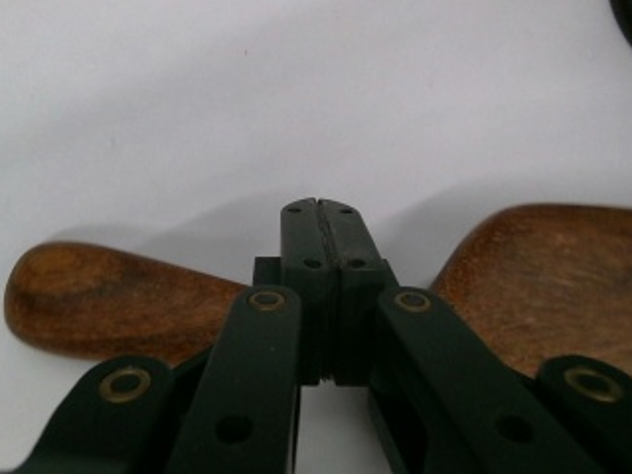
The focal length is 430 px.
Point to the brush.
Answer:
(579, 277)

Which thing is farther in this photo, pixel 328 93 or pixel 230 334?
pixel 328 93

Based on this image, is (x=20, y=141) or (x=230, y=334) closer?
(x=230, y=334)

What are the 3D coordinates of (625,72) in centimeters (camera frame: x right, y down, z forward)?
(10.1, -5.4, 14.7)

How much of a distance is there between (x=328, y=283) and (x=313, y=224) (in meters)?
0.020

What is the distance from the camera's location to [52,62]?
12.8 cm

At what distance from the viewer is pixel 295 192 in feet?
0.428

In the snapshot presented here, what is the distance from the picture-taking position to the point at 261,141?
0.132m

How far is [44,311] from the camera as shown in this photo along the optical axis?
10.1cm

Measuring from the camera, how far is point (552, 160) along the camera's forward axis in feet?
0.460

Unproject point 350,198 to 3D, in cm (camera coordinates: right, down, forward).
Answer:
(1.0, -1.2, 13.2)

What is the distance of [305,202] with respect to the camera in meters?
0.121

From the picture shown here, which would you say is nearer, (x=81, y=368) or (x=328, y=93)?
(x=81, y=368)

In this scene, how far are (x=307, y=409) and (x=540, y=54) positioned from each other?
13.5cm

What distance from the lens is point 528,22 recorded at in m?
0.146

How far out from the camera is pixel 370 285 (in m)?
0.080

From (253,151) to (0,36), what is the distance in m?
0.087
